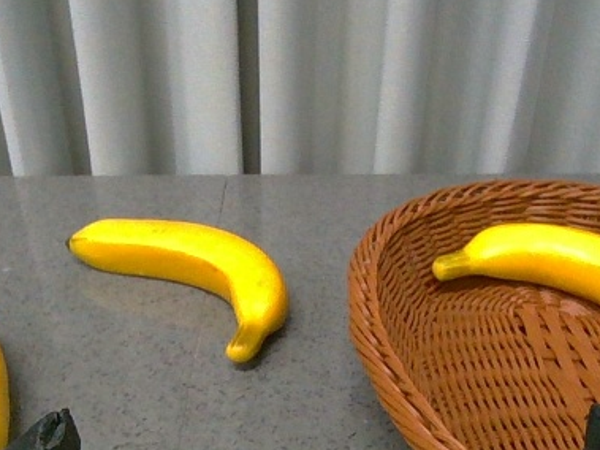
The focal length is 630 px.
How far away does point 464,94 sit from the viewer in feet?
2.191

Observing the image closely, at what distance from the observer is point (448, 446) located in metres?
0.221

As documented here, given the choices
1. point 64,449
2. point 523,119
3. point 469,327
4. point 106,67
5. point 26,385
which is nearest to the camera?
point 64,449

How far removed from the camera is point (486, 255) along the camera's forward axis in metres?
0.412

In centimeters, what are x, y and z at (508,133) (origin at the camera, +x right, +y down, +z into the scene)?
(21.2, -9.1, 66.7)

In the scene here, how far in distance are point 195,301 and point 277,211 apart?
0.551 feet

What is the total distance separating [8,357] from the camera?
0.364 metres

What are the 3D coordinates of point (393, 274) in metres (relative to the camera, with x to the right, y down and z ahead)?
(0.054, 0.030, 0.370)

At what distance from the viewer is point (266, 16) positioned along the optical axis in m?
0.599

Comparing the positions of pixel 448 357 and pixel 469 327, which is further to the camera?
pixel 469 327

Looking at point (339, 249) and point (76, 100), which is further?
point (76, 100)

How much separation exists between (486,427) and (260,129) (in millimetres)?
413

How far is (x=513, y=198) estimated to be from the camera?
44.2 centimetres

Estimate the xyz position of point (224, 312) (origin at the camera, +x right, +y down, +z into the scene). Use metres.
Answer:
(-0.050, 0.059, 0.414)

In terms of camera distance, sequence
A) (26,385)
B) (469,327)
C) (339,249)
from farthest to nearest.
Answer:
1. (339,249)
2. (469,327)
3. (26,385)

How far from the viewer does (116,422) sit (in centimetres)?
31.7

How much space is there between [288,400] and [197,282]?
0.423 feet

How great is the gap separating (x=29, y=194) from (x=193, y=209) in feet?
0.549

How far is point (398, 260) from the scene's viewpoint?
382mm

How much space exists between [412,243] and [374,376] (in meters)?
0.156

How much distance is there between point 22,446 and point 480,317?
34.6 cm

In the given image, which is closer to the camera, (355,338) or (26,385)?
(355,338)

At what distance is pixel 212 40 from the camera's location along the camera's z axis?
0.607 meters
